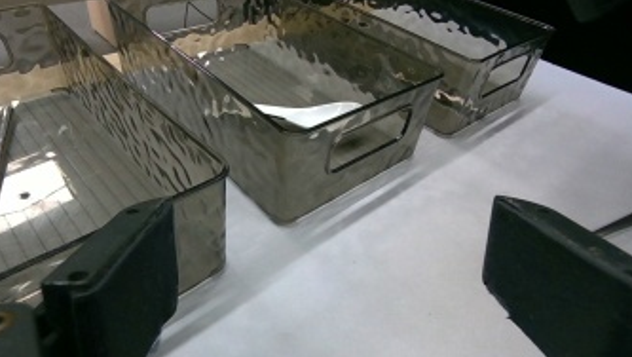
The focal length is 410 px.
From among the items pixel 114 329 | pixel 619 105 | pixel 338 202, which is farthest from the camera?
pixel 619 105

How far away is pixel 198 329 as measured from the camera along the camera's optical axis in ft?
0.70

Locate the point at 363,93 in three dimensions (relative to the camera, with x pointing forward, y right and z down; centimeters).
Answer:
(38.1, 4.3, -7.7)

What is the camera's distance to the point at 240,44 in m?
0.48

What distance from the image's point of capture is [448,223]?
0.30m

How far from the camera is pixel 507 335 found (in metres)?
0.24

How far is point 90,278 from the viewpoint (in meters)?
0.06

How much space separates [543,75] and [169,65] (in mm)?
449

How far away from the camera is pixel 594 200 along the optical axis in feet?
1.13

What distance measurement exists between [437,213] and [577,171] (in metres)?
0.16

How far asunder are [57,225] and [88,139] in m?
0.09

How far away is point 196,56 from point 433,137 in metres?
0.27

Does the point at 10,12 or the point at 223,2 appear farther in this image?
the point at 223,2

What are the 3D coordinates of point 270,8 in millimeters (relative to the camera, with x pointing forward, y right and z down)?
(436, -48, -179)

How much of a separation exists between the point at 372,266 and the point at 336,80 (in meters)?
0.20

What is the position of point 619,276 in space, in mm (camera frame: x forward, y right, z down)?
(64, 46, 15)

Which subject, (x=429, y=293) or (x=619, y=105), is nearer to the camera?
(x=429, y=293)

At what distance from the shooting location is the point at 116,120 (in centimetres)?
29.6

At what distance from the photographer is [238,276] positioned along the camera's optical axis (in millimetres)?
244

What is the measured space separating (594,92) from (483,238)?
334 mm

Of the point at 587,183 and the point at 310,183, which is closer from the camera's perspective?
the point at 310,183

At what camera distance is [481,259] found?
0.915 ft

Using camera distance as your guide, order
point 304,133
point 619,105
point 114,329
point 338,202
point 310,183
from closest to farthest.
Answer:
point 114,329 < point 304,133 < point 310,183 < point 338,202 < point 619,105
